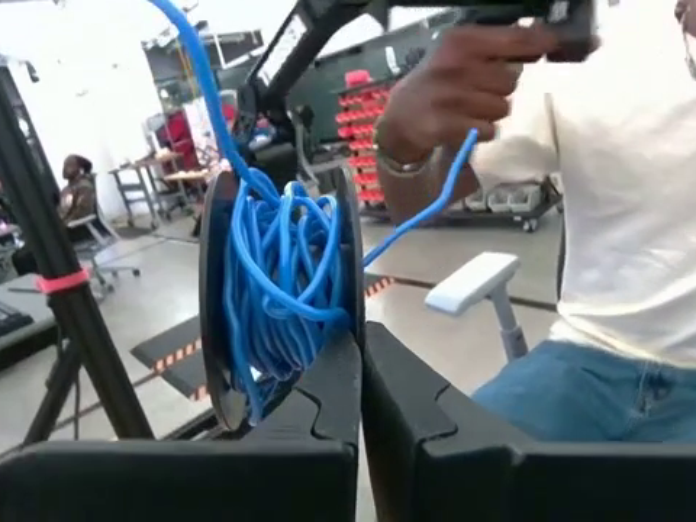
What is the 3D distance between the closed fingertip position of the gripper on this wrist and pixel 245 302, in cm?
3.2

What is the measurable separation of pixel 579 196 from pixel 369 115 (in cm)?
340.6

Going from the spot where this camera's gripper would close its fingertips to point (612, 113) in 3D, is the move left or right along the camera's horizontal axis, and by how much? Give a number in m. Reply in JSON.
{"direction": "right", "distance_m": 0.304}

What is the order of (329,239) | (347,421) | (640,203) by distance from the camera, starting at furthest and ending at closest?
(640,203) > (329,239) > (347,421)

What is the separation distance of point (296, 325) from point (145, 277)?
4.590 m

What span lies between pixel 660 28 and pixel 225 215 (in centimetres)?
61.1

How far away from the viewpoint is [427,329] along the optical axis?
7.896ft

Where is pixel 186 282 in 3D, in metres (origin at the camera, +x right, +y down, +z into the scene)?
(-1.391, 0.180, 3.951)

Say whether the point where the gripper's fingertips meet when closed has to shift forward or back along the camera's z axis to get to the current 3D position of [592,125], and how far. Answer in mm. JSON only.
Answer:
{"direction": "forward", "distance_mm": 471}

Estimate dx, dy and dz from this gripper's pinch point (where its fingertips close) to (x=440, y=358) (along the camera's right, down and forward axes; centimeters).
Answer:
(40.8, 42.2, 203.7)

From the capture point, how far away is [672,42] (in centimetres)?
53.1

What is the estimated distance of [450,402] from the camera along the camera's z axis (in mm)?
67

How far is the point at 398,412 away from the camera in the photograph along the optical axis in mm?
71

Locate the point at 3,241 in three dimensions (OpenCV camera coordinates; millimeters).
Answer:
(-2310, -132, 2987)

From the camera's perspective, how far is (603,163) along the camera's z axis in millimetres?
591

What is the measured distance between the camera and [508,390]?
0.710 meters

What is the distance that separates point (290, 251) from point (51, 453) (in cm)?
8.4

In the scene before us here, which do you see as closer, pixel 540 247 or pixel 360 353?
pixel 360 353

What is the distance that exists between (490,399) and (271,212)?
0.665 m

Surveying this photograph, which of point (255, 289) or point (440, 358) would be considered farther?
point (440, 358)

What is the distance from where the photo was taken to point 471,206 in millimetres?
3564

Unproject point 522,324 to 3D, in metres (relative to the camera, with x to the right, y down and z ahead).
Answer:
(0.822, 0.299, 2.272)

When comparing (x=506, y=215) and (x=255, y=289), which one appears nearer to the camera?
(x=255, y=289)

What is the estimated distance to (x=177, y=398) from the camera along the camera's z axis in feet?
7.536

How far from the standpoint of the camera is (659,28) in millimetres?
536

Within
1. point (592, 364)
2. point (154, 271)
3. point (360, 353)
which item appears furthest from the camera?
point (154, 271)

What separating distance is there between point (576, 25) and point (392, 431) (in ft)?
1.138
